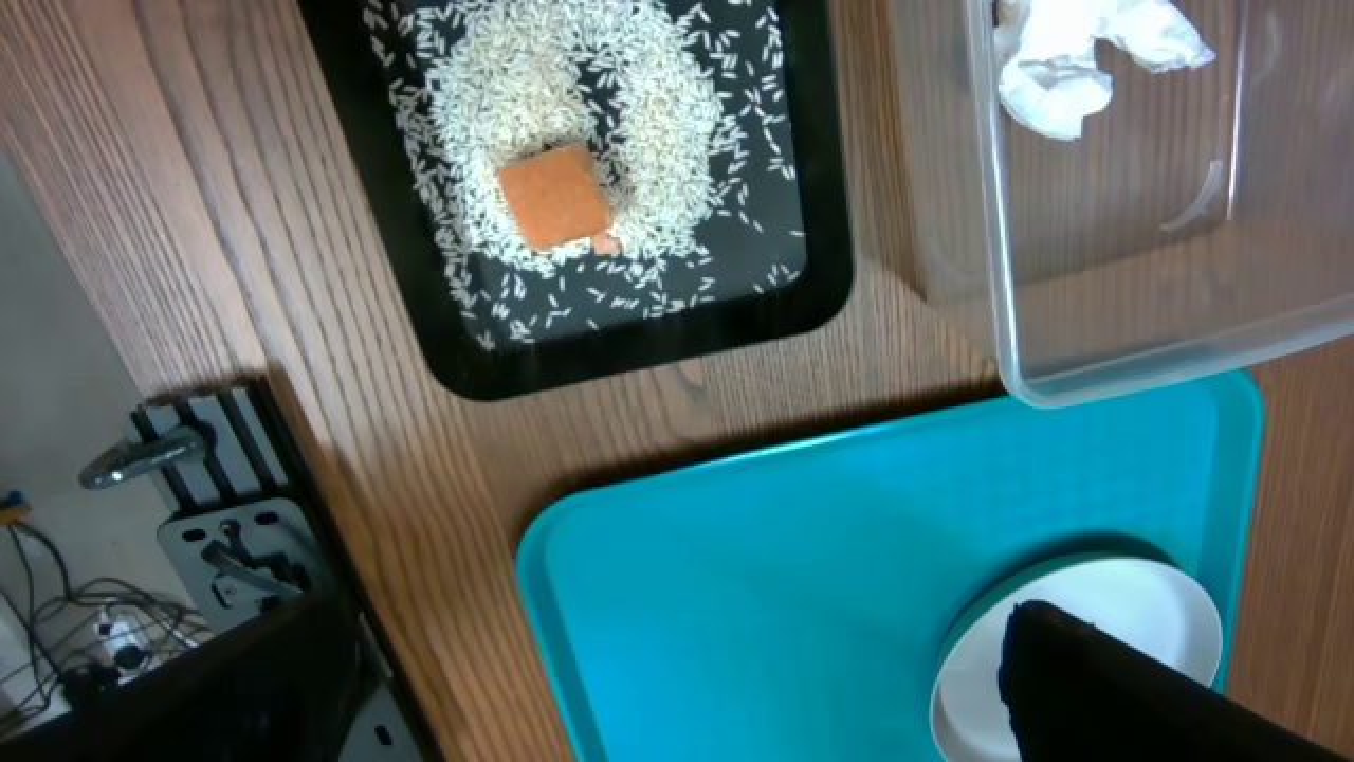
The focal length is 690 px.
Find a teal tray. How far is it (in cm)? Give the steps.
Pixel: (749, 583)
Edge pixels: (548, 669), (1249, 518)
Apparent size = √((1249 − 548)² + (669 − 518)²) = 717 px
Physical size ≈ 41.6 cm
Depth = focal length × physical size / apparent size = 690 × 41.6 / 717 = 40.0 cm
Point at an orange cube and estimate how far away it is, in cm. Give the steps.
Pixel: (557, 202)
Edge pixels: (541, 156), (570, 240)
Apparent size = √((570 − 541)² + (240 − 156)²) = 89 px
Physical size ≈ 3.5 cm
Depth = focal length × physical size / apparent size = 690 × 3.5 / 89 = 27.1 cm
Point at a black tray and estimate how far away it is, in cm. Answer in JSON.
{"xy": [504, 371], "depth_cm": 32.5}
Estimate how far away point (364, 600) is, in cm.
37.3
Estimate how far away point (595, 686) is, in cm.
40.9
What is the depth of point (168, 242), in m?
0.299
